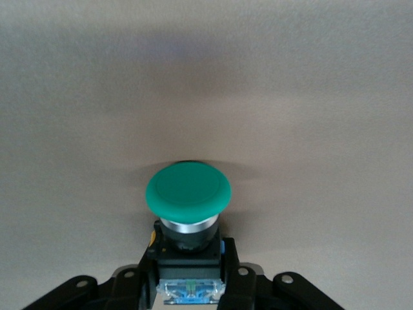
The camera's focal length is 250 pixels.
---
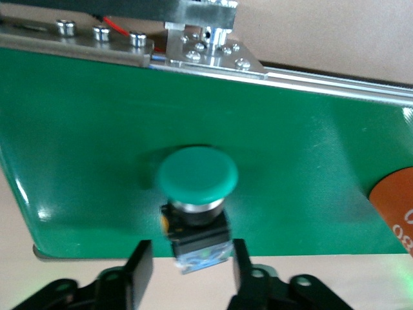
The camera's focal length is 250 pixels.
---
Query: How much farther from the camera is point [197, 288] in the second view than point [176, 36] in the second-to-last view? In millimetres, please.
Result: 297 mm
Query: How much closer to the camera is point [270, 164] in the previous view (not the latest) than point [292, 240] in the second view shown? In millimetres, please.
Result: 72 mm
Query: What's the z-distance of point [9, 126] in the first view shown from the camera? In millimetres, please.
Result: around 113 mm
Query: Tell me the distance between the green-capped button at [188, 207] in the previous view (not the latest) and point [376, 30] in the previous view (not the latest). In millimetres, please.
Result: around 107 mm
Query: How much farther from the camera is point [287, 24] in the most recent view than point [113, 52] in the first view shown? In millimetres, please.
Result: 67 mm
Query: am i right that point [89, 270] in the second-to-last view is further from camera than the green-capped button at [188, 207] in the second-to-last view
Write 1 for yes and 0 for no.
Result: 1
